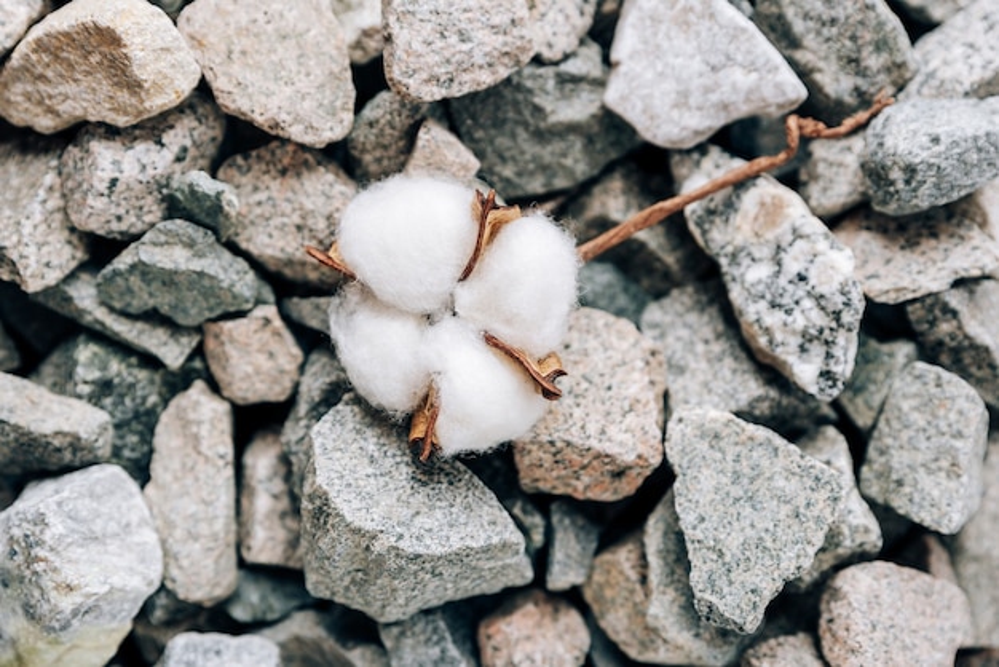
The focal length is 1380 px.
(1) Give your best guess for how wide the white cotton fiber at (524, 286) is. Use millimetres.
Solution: 27
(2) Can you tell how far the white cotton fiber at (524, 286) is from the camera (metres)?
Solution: 0.288
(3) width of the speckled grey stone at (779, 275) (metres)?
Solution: 0.026
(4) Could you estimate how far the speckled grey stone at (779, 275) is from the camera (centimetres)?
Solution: 30.8
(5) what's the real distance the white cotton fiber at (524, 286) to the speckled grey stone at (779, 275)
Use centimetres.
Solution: 6.1
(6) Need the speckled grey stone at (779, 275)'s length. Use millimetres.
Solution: 61
